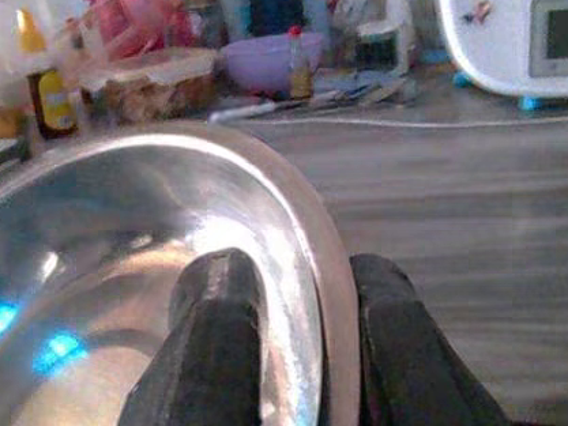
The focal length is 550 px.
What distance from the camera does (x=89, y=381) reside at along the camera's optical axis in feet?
0.483

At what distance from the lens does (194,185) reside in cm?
13.9

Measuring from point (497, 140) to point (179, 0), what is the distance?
44.1 cm

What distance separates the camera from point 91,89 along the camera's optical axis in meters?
0.666

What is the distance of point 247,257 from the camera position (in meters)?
0.091

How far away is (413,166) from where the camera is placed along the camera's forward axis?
0.446 metres

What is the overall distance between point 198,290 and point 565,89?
0.509 metres

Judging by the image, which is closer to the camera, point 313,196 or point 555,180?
point 313,196

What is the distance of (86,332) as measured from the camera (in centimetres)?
15.8

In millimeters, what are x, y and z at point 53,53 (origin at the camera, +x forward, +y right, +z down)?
(655, -278, -192)

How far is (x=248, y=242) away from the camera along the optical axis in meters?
0.126

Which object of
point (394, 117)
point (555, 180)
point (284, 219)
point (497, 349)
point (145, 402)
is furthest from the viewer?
point (394, 117)

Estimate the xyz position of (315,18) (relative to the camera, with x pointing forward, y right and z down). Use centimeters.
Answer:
(78.0, 4.1, -26.9)

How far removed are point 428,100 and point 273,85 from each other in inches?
7.35

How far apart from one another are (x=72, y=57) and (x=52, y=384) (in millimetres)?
609

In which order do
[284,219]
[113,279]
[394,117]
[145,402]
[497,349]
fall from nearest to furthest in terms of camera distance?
[145,402] < [284,219] < [113,279] < [497,349] < [394,117]

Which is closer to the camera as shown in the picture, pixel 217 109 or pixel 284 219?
pixel 284 219

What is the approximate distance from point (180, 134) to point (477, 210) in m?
0.269

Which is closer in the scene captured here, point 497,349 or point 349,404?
point 349,404

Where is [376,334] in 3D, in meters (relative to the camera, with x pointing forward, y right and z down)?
(0.072, 0.012, 0.016)

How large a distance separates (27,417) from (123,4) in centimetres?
63.8

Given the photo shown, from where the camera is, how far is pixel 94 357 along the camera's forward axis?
15.2 centimetres

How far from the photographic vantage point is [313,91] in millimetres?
677
